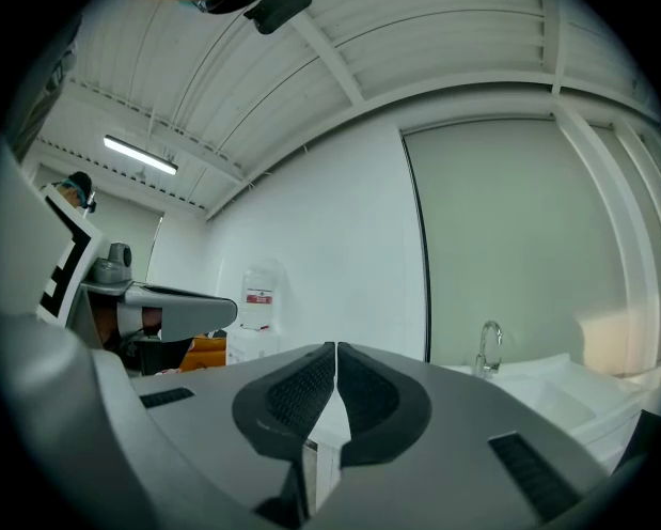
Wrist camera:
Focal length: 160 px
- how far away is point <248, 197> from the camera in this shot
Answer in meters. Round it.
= 2.15
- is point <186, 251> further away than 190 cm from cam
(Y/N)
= Y
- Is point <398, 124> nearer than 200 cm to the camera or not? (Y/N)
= Y
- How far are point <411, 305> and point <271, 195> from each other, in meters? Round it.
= 1.78
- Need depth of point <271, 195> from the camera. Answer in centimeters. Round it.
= 172
